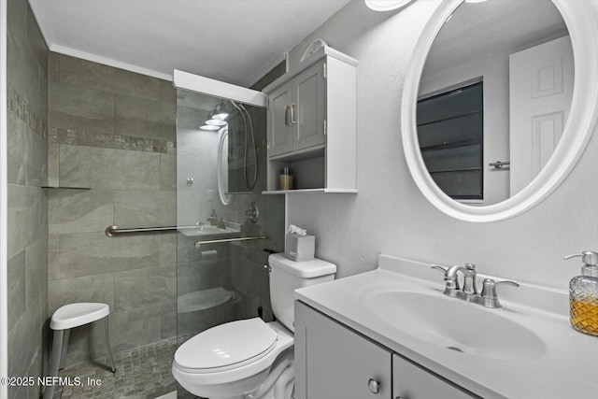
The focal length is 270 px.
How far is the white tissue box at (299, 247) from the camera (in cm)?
157.9
